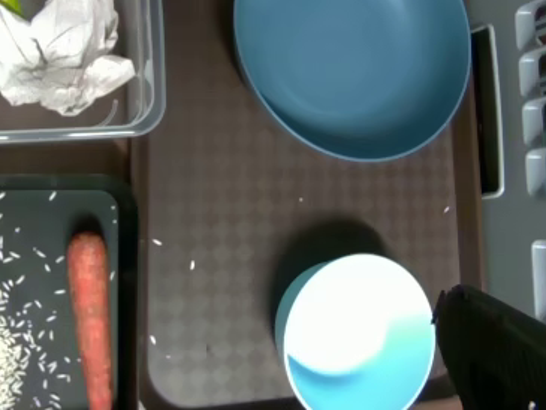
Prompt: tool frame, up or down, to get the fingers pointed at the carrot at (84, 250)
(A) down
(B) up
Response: A

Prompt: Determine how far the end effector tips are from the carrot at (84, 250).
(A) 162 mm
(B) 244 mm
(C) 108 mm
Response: B

